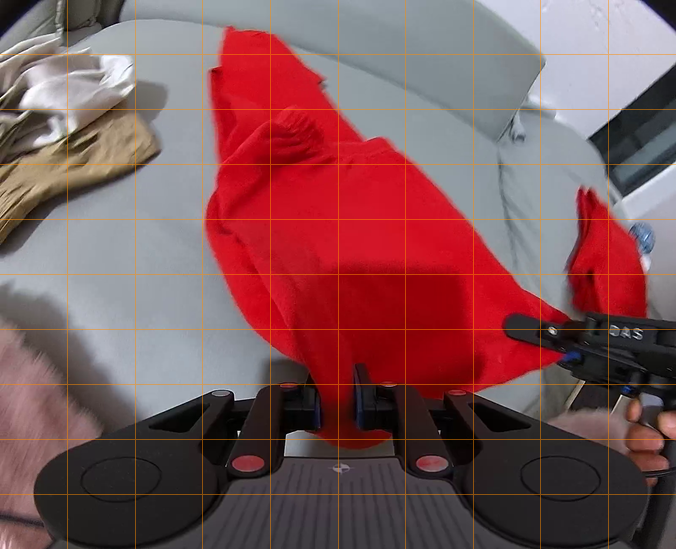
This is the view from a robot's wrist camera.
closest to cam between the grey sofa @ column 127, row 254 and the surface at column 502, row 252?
Closer: the grey sofa @ column 127, row 254

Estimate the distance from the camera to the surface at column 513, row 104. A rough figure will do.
Looks like 49 cm.

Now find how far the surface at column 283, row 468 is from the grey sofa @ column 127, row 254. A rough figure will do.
About 18 cm apart.

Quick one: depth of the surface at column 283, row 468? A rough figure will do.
Close to 6 cm.

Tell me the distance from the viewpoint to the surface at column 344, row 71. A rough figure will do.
The surface at column 344, row 71 sits about 38 cm away.

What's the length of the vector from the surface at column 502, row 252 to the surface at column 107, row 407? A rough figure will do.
Around 40 cm.

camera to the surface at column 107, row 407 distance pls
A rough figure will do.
I'd say 13 cm.

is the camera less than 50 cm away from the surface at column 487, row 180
yes

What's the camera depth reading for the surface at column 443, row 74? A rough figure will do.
46 cm, roughly.

